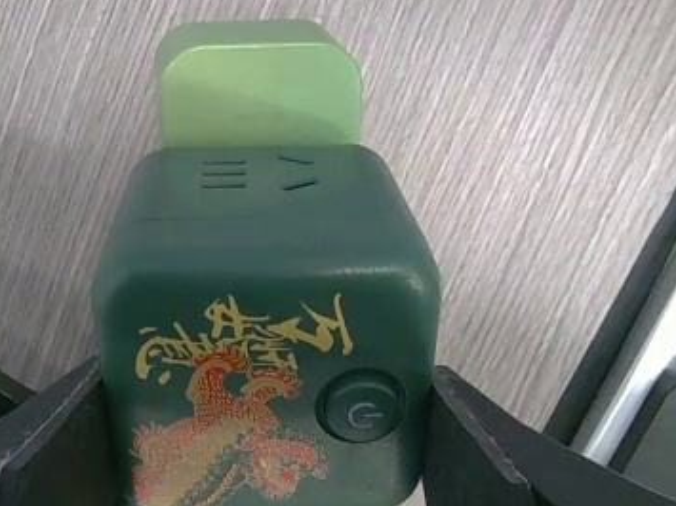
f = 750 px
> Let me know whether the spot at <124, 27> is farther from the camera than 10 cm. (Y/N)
Y.
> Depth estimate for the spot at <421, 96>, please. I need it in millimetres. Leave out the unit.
258
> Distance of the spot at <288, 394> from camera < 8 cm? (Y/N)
N.
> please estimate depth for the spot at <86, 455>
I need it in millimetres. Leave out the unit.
115
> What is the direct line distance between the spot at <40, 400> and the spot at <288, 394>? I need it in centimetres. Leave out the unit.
4.0
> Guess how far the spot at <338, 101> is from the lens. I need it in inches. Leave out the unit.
6.4
